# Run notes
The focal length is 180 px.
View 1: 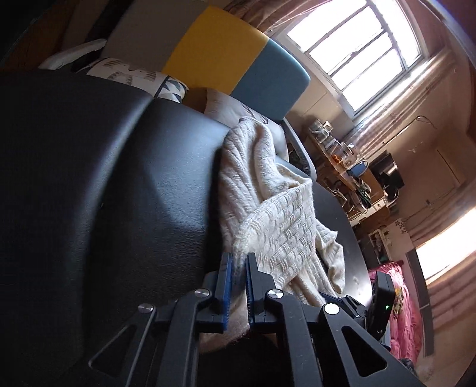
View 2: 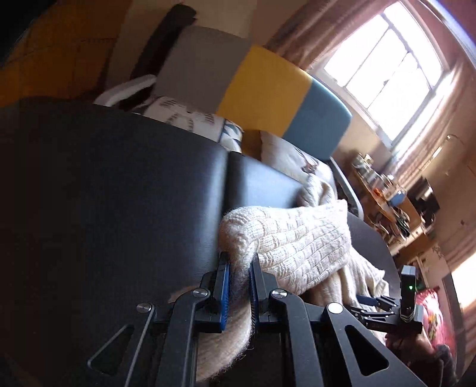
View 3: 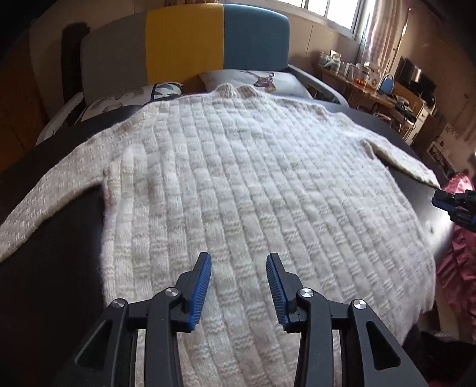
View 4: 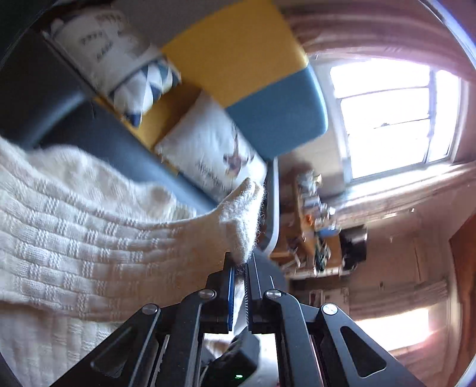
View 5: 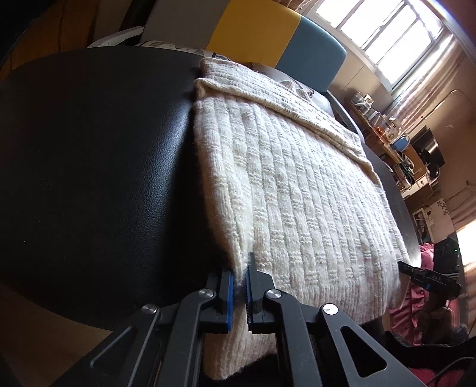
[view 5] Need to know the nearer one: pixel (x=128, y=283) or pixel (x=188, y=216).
pixel (x=128, y=283)
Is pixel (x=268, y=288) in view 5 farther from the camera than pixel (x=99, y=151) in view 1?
no
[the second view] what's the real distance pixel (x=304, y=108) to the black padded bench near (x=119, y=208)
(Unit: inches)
39.5 inches
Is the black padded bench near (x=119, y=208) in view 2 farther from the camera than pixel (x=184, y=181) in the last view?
yes
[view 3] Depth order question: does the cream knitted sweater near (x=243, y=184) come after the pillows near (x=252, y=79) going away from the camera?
no
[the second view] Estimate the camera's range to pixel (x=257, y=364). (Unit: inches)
6.3 inches
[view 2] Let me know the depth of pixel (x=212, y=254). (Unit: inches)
9.5 inches
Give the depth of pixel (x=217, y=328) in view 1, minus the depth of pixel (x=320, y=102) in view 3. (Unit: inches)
-15.0 inches
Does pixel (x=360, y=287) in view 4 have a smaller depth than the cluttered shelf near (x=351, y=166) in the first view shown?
no
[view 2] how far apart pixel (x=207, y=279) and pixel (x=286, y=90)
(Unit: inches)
39.4 inches
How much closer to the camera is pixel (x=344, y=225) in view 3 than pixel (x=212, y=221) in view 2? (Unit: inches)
4.3 inches
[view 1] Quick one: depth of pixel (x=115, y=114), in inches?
9.6 inches
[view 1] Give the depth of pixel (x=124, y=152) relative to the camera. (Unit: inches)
8.9 inches
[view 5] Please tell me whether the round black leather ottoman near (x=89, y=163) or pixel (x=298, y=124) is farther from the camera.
pixel (x=298, y=124)
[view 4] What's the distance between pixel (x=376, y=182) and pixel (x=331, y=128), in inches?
31.0 inches
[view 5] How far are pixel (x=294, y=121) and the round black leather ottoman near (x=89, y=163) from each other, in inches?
11.7 inches
